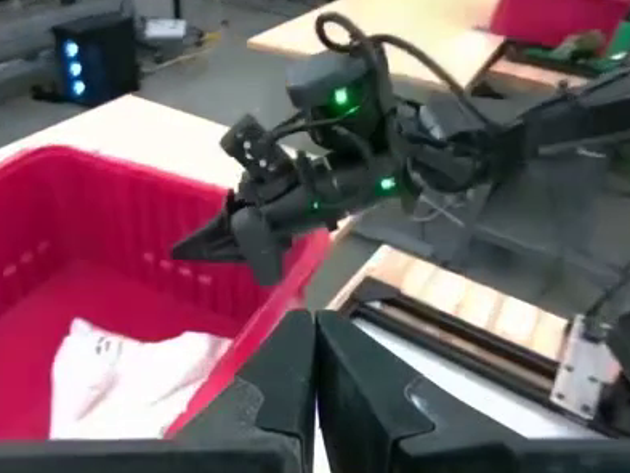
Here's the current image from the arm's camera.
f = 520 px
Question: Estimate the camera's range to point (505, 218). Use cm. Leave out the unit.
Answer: 246.1

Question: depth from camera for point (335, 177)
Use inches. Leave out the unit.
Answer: 16.0

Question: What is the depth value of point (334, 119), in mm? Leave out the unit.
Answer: 390

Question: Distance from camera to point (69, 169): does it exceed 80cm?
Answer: No.

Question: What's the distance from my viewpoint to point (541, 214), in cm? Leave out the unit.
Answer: 252.9

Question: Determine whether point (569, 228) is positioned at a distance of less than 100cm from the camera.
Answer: No.

